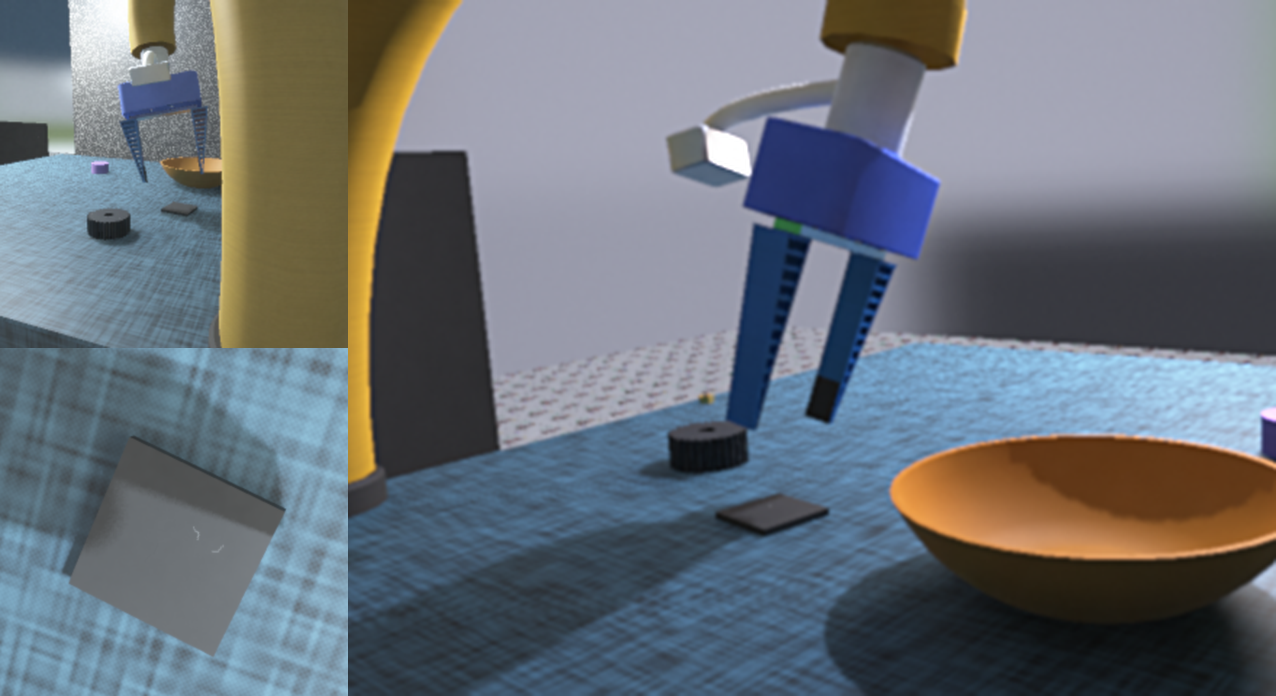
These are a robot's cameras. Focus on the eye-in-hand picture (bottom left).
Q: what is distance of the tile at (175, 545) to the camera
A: ~19.8 cm
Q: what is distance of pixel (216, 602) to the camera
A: ~19.9 cm
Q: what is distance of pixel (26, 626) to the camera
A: ~21.9 cm
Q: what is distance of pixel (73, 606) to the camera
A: ~21.4 cm
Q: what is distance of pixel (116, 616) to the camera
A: ~21.2 cm
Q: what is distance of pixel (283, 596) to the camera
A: ~19.9 cm
